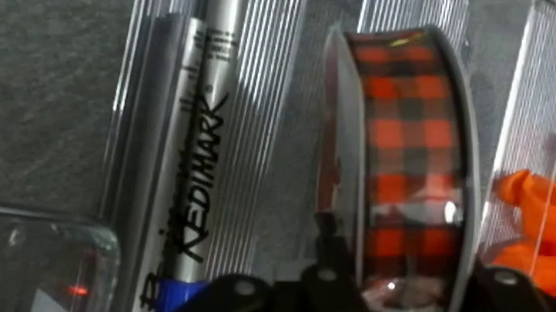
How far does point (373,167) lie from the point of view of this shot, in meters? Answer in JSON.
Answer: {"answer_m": 0.135}
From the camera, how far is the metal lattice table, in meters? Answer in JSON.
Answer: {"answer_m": null}
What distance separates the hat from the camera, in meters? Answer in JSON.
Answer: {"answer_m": null}
